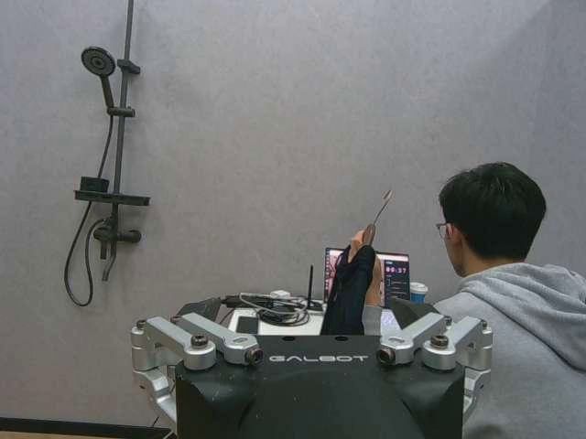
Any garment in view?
yes

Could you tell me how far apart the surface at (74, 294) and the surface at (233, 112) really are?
1.11 meters

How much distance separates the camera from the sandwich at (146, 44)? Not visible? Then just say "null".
null

